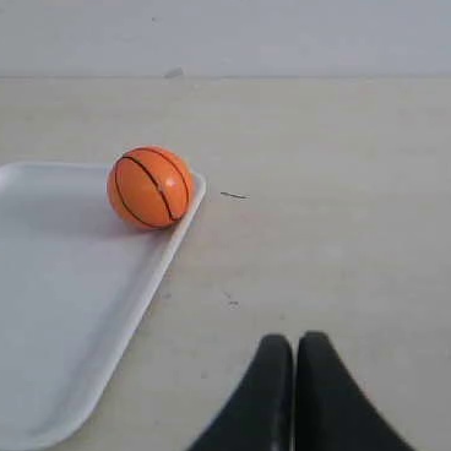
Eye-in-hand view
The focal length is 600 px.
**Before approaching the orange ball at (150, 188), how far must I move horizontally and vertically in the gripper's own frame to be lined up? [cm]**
Left 9.7 cm / down 5.4 cm

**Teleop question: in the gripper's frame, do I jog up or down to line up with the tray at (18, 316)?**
Down

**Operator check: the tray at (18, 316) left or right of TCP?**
Left

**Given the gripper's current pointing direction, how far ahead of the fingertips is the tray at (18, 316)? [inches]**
9.3 in

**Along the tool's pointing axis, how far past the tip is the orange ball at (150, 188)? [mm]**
293 mm

